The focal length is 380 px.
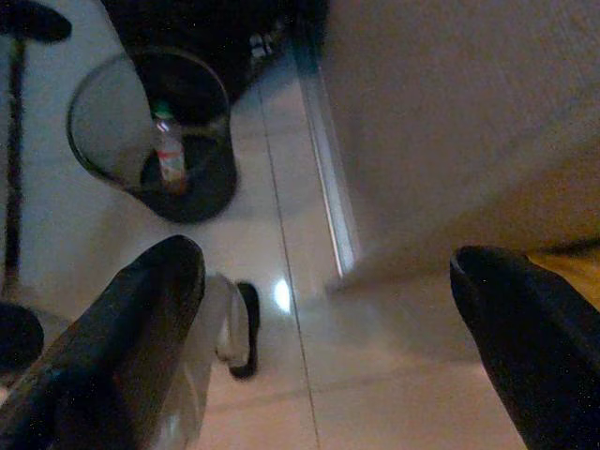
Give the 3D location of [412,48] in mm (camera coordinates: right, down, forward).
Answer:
(121, -190, 412)

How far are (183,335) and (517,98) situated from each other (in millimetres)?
286

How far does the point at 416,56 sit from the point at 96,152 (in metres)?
0.492

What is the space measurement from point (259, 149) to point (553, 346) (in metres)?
0.779

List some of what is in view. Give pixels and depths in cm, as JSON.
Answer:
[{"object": "bottle", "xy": [170, 149], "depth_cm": 72.0}]

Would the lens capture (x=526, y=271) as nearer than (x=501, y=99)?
Yes

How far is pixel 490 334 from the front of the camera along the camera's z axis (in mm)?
85

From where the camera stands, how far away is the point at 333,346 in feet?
2.318

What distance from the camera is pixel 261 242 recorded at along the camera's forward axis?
75.7 centimetres

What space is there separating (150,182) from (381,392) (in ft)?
1.963

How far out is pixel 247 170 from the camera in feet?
2.611

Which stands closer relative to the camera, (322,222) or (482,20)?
(482,20)

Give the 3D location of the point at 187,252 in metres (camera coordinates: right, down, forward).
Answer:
(-0.028, 0.007, 0.094)

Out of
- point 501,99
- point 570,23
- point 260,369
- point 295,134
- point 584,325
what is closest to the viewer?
point 584,325

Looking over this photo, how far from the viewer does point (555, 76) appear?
0.238 metres

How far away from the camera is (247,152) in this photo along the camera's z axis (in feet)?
2.649

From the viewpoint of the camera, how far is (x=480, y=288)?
0.284ft

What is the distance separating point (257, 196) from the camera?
78.5 centimetres
